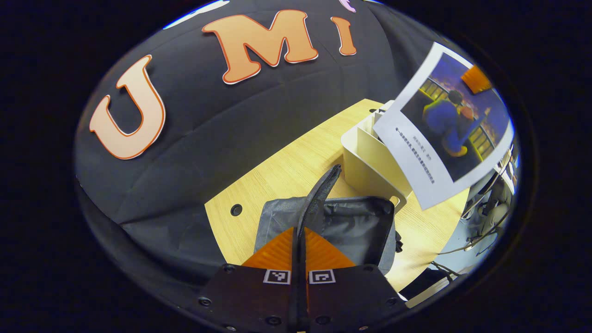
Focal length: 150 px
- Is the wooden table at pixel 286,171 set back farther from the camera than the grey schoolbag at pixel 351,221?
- yes
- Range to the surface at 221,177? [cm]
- I'd say 53.2 centimeters.
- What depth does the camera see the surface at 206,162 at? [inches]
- About 17.3 inches.
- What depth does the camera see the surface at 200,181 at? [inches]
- The depth is 18.5 inches.
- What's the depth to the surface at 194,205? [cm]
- Around 51.2 centimeters.
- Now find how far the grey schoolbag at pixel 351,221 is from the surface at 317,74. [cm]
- approx 60.3 centimeters
